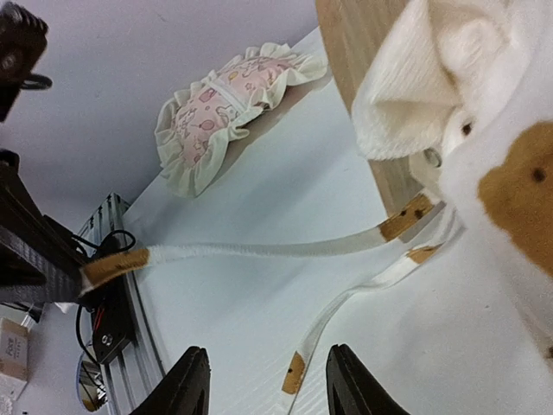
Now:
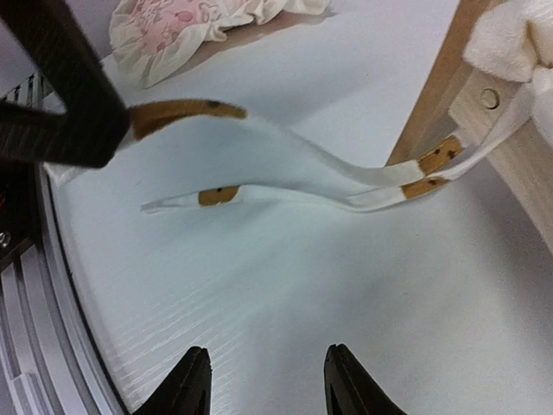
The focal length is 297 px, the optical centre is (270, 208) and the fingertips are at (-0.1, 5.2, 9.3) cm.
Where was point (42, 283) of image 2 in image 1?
[139, 369]
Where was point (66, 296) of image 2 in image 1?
[156, 378]
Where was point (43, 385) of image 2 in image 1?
out of view
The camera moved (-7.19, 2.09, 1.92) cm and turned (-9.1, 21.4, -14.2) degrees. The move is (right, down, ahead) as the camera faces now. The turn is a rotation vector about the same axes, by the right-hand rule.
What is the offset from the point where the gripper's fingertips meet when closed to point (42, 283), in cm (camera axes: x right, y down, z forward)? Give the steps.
In image 1: (139, 369)
Lens distortion: too large to triangulate
Depth ≈ 17.7 cm
Right of the camera ≈ -17.5 cm
Down from the camera ≈ 5.8 cm
From the fingertips = (right, down, depth) − fingertips = (-17.5, 5.8, 17.7) − (-0.1, 5.2, 9.3) = (-17.4, 0.6, 8.4) cm
Is that point where the fingertips would close? no
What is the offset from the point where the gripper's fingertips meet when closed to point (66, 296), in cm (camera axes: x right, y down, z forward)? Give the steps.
In image 1: (156, 378)
Lens distortion: significant, but it mostly cancels in the depth
Corrected for the turn = (156, 378) rotated by (9.1, -21.4, 14.2) degrees = (-29, 304)
Shift in x = -29 − 66 = -95 px
Pixels from centre = -29 − 270 = -299 px
Depth = (focal length × move right − pixels from centre × move ahead) / shift = (297 × (-7.19) − (-299) × 1.92) / (-95) = (-2135.43 − (-574.08)) / (-95) = -1561.35 / (-95) = 16.4 cm
Right of the camera ≈ -14.0 cm
Down from the camera ≈ 6.1 cm
From the fingertips = (right, down, depth) − fingertips = (-14.0, 6.1, 16.4) − (-0.1, 5.2, 9.3) = (-13.9, 0.9, 7.1) cm
Is that point where the fingertips would close? no
